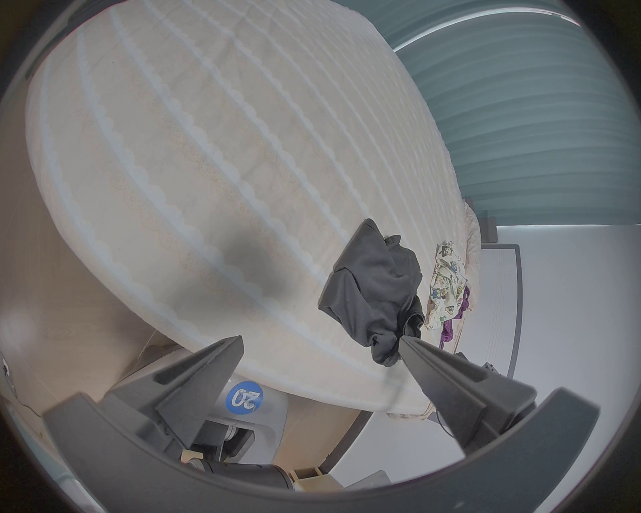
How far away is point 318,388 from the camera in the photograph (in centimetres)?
24.8

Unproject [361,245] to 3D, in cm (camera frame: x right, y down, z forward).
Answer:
(6.5, -1.7, 27.0)

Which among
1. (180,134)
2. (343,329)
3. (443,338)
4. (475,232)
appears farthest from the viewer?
(475,232)

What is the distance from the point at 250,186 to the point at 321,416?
49.67 inches

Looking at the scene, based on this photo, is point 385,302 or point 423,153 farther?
point 423,153

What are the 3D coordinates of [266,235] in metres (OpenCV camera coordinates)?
(-0.062, -0.025, 0.196)

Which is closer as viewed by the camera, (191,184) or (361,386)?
(191,184)

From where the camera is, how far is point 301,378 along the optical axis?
22.7 centimetres

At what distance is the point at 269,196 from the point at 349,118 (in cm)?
25.3

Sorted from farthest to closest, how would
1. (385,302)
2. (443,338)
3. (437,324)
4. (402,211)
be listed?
(443,338) > (437,324) > (402,211) > (385,302)

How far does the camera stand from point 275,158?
0.660 ft

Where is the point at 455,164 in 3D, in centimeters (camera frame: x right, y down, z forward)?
(118.2, -80.9, 115.9)

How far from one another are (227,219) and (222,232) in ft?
0.05

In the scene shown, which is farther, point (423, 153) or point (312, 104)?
point (423, 153)

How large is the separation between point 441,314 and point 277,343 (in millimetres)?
628

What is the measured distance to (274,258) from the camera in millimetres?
202

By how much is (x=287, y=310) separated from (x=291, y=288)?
28 millimetres

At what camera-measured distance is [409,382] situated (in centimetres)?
48.2

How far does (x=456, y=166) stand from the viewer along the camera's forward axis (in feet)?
3.82

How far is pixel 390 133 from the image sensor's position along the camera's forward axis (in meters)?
0.39

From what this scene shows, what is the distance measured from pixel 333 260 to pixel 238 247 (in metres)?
0.14

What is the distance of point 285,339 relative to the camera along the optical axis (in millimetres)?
209

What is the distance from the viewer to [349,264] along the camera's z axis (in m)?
0.26
